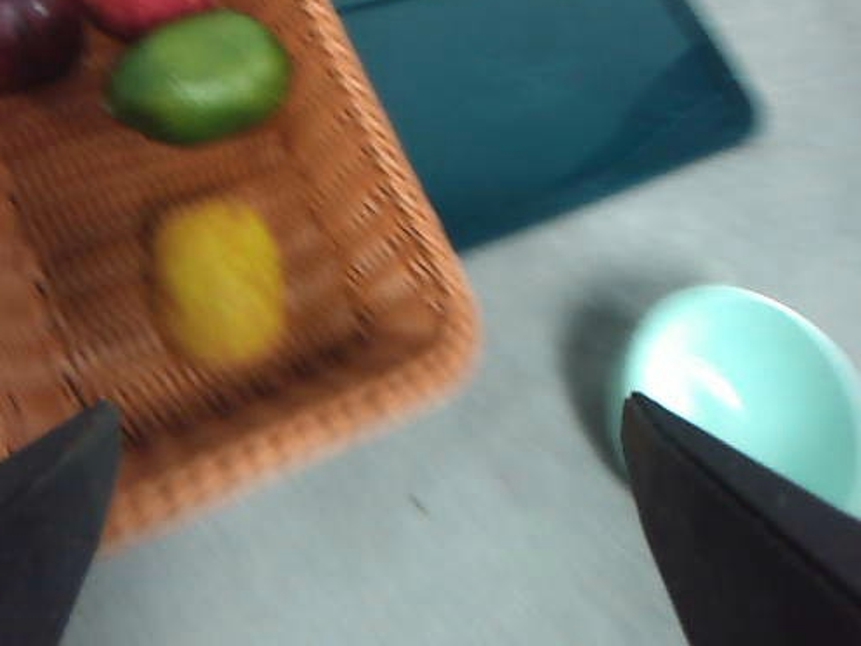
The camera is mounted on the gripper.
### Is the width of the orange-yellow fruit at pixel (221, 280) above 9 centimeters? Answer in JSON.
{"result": false}

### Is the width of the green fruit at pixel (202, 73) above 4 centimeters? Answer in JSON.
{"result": true}

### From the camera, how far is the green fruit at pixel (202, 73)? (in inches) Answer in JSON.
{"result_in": 13.5}

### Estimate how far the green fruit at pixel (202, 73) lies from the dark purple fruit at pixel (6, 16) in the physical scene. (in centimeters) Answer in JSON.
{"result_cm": 8.1}

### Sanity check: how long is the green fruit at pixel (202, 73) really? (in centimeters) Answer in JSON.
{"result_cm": 8.1}

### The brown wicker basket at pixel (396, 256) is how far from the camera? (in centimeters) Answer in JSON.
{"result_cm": 35.0}

